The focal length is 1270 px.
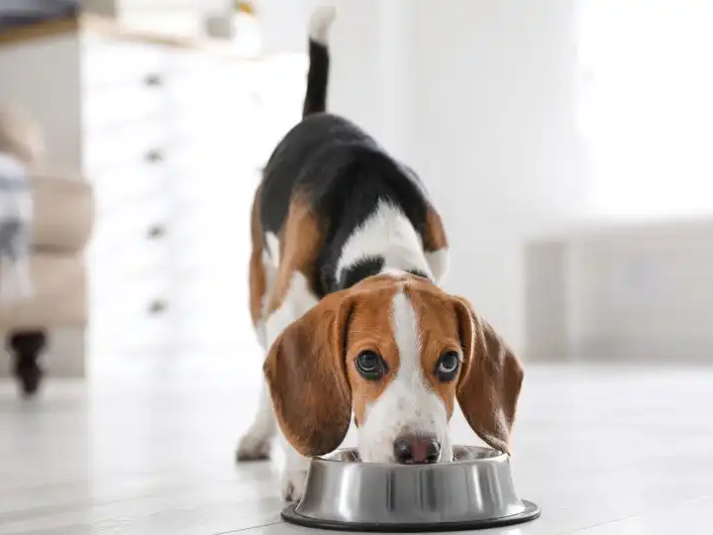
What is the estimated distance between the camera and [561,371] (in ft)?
14.4

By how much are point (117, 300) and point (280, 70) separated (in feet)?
3.78

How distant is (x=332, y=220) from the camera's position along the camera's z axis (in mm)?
1566

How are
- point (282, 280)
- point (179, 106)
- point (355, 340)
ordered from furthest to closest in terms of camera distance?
point (179, 106) → point (282, 280) → point (355, 340)

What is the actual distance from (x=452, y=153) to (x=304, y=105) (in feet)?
11.3

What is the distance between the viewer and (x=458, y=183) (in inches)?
214

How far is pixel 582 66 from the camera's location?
5103 millimetres

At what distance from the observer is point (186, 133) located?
461 cm

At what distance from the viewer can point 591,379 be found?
3.87 m

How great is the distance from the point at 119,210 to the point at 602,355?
2.03 meters

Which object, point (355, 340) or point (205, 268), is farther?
point (205, 268)

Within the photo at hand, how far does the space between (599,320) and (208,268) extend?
1610 mm

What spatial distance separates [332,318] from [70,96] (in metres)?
3.31

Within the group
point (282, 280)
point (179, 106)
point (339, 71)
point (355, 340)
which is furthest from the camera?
point (339, 71)

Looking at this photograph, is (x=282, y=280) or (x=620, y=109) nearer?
(x=282, y=280)

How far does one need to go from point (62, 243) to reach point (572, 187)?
2406 millimetres

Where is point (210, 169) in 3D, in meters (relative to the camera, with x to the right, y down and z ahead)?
(-0.54, -0.36, 4.67)

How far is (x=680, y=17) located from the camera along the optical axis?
15.9 ft

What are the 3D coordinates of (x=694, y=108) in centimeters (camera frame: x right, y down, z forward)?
(128, -60, 484)

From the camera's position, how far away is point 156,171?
14.9ft

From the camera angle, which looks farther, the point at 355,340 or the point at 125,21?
the point at 125,21

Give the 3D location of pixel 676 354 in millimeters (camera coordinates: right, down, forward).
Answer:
(1238, 335, 4919)

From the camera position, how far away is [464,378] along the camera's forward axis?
129 centimetres
